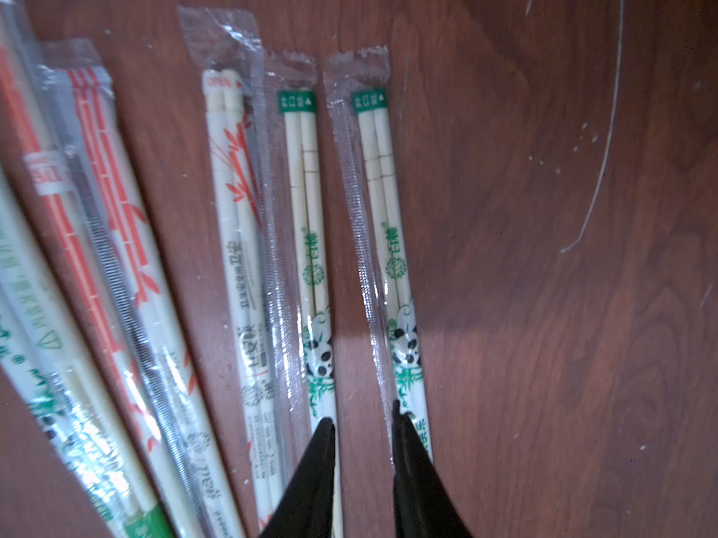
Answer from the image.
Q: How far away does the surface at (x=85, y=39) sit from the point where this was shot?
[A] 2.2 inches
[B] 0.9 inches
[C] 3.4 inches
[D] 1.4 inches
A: C
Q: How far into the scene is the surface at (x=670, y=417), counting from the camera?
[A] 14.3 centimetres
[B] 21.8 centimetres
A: A
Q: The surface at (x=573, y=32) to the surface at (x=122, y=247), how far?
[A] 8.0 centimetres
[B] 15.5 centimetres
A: B
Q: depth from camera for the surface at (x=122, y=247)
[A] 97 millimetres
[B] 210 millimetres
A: A
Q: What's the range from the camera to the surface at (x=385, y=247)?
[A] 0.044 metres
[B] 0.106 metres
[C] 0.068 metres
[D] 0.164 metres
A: B
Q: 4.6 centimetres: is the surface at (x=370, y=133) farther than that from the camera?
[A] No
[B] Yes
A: B
